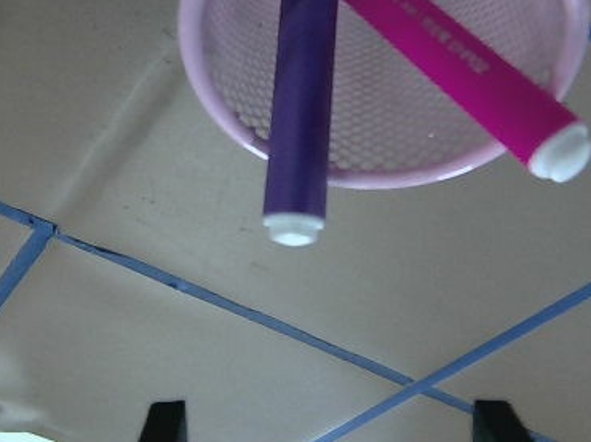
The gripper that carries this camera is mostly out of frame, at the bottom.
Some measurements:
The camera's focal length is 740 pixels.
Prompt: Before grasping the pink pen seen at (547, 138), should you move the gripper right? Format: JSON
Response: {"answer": true}

